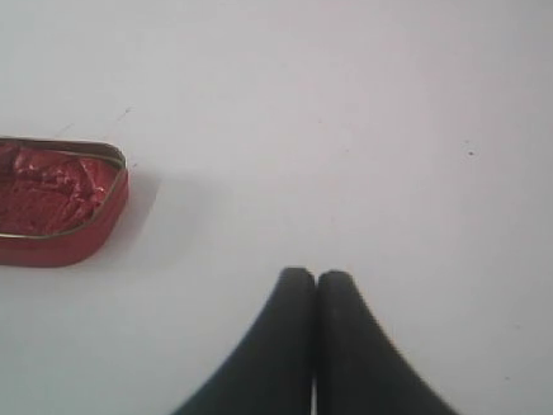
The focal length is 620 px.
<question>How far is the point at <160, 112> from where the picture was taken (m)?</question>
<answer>Maybe 0.336 metres.</answer>
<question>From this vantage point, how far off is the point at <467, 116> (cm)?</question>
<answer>I'd estimate 32.5 centimetres.</answer>
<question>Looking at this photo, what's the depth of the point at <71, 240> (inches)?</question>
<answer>Somewhere near 9.6 inches.</answer>
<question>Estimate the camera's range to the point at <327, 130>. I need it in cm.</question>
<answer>I'd say 31.9 centimetres.</answer>
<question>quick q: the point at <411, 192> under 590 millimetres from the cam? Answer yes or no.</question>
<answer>Yes</answer>
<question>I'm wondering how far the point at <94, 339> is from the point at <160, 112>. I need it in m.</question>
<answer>0.147 metres or so.</answer>
